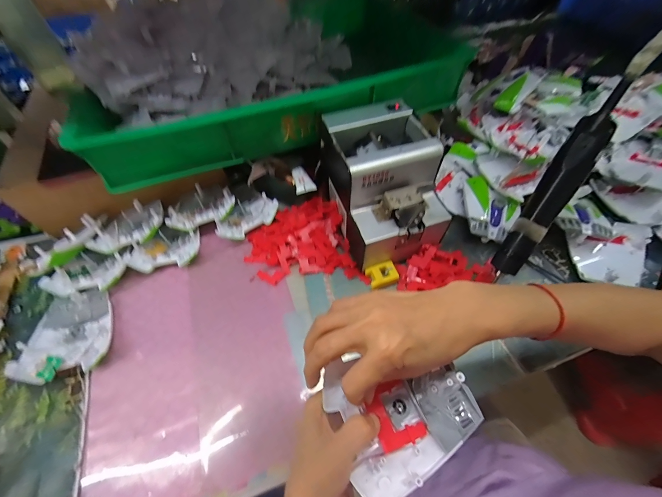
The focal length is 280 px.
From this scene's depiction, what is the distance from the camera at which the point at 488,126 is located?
497 millimetres

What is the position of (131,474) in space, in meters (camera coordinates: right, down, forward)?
(-0.200, 0.227, 0.283)

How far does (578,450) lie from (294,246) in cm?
116.9

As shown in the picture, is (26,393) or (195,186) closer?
(26,393)

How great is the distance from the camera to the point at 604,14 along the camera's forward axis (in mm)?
743

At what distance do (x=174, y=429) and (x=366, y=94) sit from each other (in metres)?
0.47

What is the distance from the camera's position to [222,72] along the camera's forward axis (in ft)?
1.39

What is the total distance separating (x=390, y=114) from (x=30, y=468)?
1.880 feet

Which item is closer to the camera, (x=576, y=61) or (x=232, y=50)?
(x=232, y=50)

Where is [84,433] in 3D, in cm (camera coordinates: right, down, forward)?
(-26.9, 20.2, 30.7)

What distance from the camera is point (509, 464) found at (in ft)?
1.18

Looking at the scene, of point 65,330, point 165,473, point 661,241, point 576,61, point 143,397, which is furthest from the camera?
point 576,61

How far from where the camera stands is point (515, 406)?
1.01 m

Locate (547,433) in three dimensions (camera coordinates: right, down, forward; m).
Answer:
(0.729, 0.623, 0.953)

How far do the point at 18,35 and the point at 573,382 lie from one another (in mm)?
1549

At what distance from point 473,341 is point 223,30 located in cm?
52.3

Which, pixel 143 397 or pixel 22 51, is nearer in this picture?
pixel 143 397

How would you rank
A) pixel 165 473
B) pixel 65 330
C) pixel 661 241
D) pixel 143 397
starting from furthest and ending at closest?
pixel 661 241, pixel 65 330, pixel 143 397, pixel 165 473

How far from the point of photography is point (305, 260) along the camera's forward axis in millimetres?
407

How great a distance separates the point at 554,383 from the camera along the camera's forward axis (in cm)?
93.7

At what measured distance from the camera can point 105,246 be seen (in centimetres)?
40.5

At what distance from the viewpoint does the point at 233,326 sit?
1.229 feet

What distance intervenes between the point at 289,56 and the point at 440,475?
2.193ft
